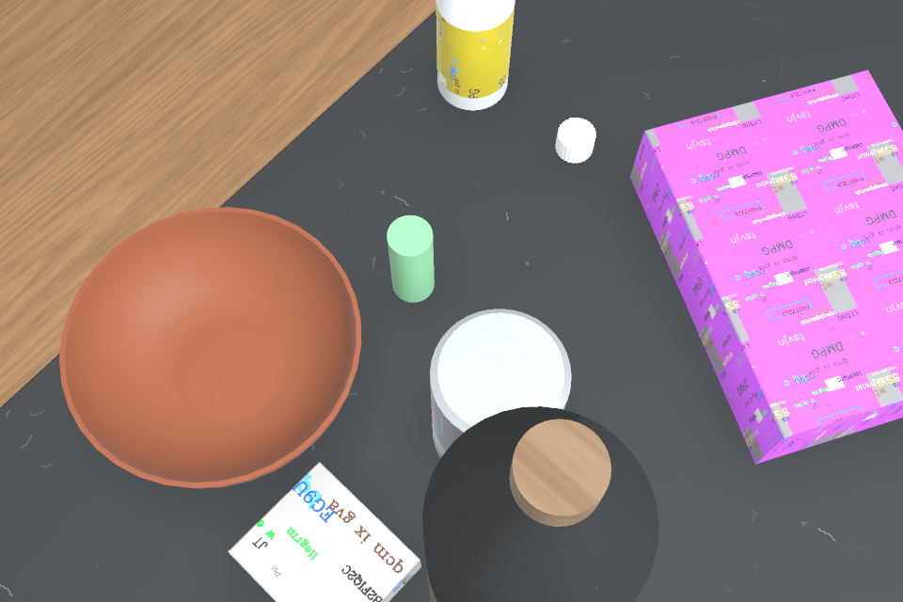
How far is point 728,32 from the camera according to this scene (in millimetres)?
761

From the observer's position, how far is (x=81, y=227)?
163.4 centimetres

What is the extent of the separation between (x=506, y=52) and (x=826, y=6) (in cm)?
25.9

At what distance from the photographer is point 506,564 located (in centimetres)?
34.8

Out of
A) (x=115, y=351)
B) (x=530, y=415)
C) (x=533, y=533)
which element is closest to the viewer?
(x=533, y=533)

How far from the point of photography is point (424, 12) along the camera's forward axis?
180.2cm

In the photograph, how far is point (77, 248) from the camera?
161.9 centimetres

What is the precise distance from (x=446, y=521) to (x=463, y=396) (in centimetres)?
16.7

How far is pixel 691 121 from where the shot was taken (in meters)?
0.661

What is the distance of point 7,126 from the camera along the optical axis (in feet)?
5.602

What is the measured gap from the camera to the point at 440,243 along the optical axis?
692mm

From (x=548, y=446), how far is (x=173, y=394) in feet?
1.264

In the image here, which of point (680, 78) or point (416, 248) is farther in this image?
point (680, 78)

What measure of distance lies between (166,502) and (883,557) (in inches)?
16.75

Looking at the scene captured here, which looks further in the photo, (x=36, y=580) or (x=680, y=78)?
(x=680, y=78)

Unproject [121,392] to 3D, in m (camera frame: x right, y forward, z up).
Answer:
(-0.201, 0.633, -0.056)

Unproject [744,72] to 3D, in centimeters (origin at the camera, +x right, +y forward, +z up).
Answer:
(21.0, 74.7, 16.4)
